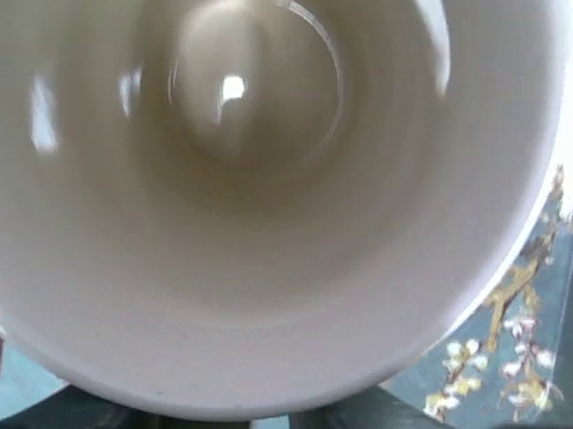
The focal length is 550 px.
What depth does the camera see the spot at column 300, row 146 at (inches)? 5.7 inches.
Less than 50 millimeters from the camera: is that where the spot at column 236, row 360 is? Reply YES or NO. NO
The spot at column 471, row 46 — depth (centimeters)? It's roughly 8.6 centimeters from the lens.
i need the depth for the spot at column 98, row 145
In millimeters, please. About 112 millimeters.
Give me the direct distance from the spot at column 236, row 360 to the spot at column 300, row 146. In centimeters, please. Looks like 7.6 centimeters.
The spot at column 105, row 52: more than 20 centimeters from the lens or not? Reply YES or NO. NO
